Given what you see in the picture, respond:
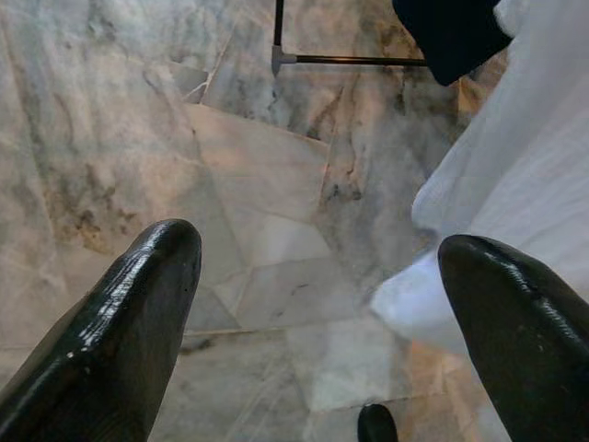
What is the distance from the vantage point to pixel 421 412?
0.69m

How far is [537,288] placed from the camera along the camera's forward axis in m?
0.07

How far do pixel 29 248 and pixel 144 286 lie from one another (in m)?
0.76

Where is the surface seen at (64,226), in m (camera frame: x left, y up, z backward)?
(0.435, -0.014, -0.692)

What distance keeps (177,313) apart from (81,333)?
30 mm

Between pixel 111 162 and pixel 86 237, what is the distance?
6.33 inches

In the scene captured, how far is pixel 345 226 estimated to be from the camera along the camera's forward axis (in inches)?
31.45

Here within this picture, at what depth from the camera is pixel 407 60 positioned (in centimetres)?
93.4

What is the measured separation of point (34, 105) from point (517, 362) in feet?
3.11

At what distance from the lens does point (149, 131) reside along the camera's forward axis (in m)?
0.79

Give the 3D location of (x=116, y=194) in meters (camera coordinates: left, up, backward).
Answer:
(0.357, 0.048, -0.732)

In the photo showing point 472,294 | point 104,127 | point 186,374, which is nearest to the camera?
point 472,294

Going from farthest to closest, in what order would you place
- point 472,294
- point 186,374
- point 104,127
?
point 104,127 > point 186,374 > point 472,294

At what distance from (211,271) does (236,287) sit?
57 millimetres

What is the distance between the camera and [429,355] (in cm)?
73.4

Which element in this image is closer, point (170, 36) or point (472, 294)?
point (472, 294)

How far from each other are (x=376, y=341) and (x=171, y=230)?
70.3 centimetres

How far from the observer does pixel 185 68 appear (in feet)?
2.84

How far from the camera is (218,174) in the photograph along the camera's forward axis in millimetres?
788

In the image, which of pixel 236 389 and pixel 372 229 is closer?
pixel 236 389

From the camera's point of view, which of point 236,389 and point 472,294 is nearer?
point 472,294

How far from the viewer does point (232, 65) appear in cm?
89.3

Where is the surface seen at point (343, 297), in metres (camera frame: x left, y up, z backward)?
(-0.092, -0.156, -0.742)
